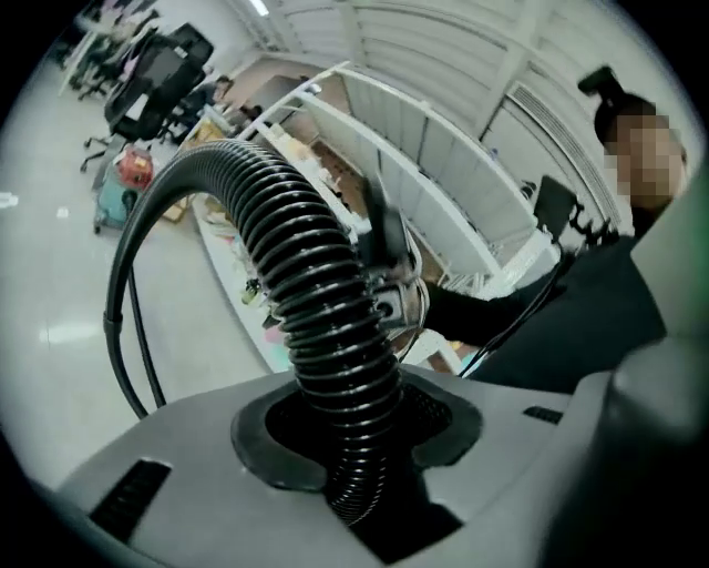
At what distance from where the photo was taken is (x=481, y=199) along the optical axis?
0.96m

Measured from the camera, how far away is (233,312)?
41.38 inches

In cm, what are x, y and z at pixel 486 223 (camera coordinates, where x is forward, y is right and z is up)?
(107.1, 102.4, 45.8)

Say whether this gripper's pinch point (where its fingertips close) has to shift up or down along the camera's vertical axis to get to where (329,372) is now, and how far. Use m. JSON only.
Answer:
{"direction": "up", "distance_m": 0.019}

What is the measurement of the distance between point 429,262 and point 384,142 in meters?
0.97

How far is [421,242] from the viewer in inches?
53.28

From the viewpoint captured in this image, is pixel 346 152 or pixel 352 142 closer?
pixel 352 142

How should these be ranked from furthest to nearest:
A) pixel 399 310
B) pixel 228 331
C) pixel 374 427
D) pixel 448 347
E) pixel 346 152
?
pixel 346 152 → pixel 228 331 → pixel 448 347 → pixel 399 310 → pixel 374 427

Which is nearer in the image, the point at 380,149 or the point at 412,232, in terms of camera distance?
the point at 380,149

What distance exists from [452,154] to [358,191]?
867 millimetres

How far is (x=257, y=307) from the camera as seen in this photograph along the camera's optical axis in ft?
3.29

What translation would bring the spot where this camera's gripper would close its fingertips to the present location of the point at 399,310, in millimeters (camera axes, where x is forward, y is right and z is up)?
(59, 38, 25)

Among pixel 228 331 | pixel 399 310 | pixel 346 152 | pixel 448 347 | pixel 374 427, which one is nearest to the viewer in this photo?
pixel 374 427

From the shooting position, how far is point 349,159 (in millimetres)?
1380

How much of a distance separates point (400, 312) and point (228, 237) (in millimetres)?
1551

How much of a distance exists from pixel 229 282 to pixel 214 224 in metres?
0.56

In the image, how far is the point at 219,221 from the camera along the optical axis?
112.4cm

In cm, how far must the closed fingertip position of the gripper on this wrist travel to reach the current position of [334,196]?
83.6

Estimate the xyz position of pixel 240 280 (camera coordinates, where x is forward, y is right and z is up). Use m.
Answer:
(1.039, -0.794, 0.016)

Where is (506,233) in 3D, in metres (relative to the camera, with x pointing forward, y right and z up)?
(0.933, 1.082, 0.349)

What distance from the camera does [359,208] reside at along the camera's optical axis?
148.0cm

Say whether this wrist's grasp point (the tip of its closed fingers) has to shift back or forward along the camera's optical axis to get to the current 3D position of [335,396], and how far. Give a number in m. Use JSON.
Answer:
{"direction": "back", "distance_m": 0.050}

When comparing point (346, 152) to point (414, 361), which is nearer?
point (414, 361)

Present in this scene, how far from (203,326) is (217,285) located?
38.9 centimetres

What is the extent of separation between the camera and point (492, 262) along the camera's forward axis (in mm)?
718

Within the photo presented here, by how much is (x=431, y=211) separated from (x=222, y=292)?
154.7 centimetres

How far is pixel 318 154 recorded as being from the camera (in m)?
1.53
